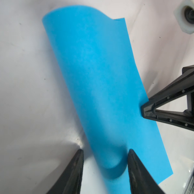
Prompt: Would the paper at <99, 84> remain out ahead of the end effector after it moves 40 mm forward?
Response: No.

